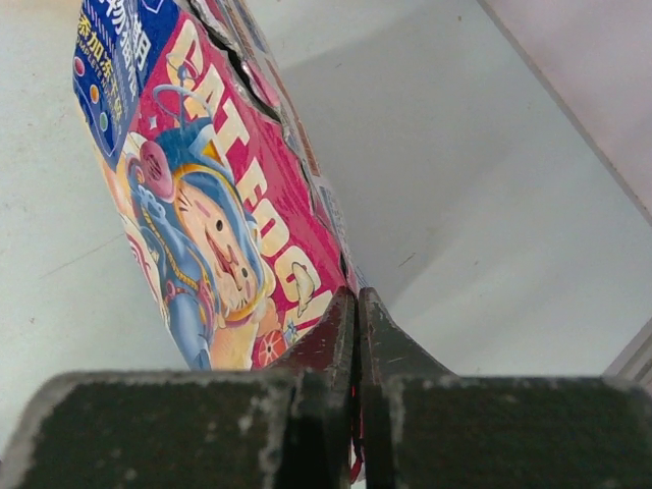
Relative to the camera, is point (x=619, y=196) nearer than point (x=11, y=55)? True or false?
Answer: False
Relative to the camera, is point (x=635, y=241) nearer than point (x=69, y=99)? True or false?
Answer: False
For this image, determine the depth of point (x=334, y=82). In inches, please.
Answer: 19.9
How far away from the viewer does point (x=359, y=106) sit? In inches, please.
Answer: 19.9
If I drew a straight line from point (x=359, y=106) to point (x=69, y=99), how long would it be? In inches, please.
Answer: 11.6
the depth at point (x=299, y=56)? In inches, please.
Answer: 19.9
